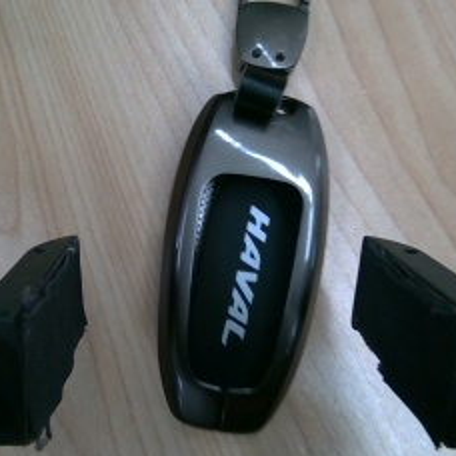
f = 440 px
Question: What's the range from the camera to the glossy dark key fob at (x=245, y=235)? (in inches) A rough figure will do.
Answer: 4

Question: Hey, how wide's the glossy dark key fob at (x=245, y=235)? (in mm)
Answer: 39

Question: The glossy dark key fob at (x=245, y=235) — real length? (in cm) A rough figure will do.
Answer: 8

